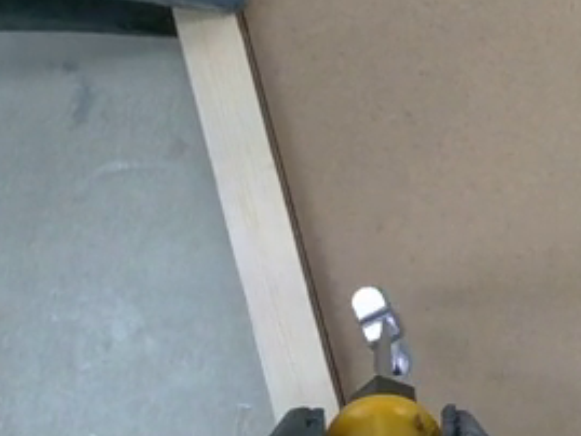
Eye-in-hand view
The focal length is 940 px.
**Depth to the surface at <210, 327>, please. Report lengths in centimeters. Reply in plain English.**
The distance from the camera to the surface at <210, 327> is 24cm.

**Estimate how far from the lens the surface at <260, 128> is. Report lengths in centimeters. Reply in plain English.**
The surface at <260, 128> appears at a camera distance of 23cm.

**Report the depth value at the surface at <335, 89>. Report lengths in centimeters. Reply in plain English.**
The distance between the lens and the surface at <335, 89> is 23cm.

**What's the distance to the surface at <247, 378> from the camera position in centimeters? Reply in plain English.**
The camera is separated from the surface at <247, 378> by 24cm.

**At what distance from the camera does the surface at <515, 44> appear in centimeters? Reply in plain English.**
The surface at <515, 44> is at a depth of 23cm.

